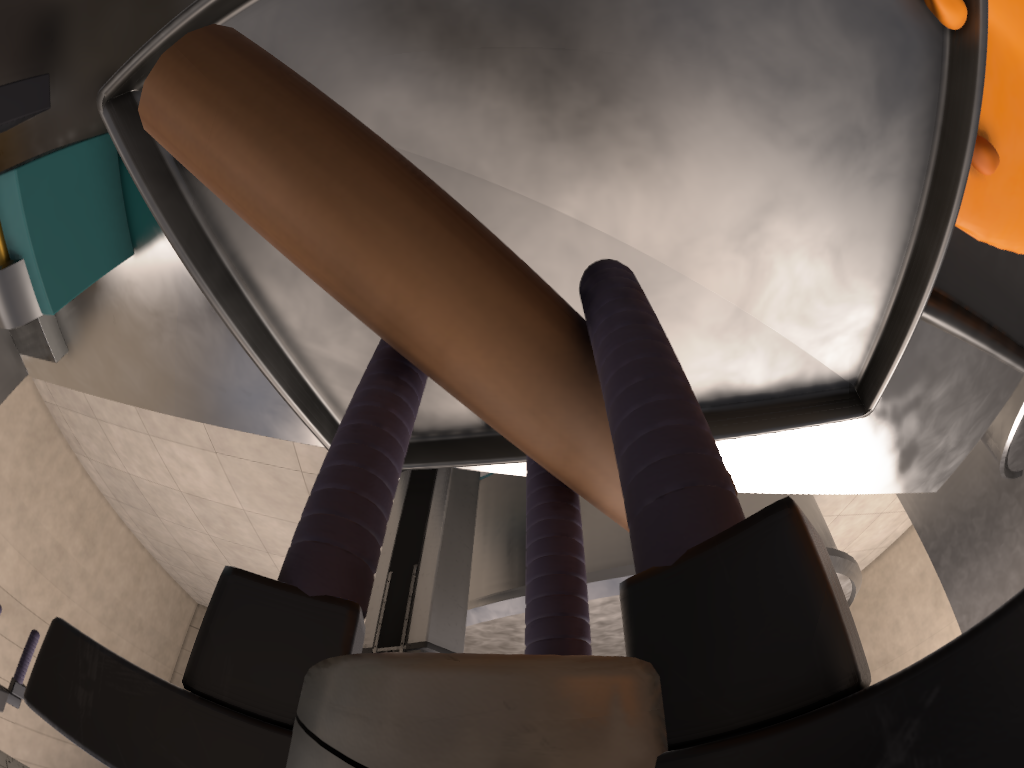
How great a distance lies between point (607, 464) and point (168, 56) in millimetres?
155

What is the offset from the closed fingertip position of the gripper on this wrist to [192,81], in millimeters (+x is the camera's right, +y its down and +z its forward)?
(-78, -58, -78)

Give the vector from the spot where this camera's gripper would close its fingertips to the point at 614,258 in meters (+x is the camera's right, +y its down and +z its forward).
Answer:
(0.047, -0.050, 0.061)

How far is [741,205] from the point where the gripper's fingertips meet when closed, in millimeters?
132

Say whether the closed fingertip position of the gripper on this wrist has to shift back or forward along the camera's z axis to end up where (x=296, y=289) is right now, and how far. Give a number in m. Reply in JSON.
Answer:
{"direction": "forward", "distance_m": 0.082}

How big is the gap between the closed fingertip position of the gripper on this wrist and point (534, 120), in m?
0.097

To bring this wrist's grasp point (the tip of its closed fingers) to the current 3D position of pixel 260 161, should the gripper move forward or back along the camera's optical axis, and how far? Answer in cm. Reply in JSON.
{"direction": "back", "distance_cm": 6.8}

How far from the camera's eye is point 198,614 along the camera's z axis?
3.442 m

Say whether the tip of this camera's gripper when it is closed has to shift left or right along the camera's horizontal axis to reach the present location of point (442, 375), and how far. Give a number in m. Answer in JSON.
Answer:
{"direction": "left", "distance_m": 0.020}

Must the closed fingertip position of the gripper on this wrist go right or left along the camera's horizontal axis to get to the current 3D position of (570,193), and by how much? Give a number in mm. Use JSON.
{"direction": "right", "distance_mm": 23}

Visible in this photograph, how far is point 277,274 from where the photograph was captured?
21.5cm

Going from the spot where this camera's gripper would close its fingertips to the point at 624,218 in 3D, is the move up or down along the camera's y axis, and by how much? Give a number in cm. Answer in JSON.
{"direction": "up", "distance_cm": 6.5}

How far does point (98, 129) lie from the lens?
197 millimetres

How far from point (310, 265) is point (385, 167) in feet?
0.090

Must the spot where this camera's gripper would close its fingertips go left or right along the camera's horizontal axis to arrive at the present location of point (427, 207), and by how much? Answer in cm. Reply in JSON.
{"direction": "left", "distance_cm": 2.2}

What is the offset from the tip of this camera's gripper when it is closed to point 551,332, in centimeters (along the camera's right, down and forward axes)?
(0.5, 0.1, -4.5)

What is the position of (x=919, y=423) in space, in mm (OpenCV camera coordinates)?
(534, 52, 380)

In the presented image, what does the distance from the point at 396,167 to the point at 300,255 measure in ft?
0.095

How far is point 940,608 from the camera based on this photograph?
65.87 inches

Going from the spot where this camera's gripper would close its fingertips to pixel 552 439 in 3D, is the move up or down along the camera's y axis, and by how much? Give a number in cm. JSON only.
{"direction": "down", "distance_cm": 2.6}
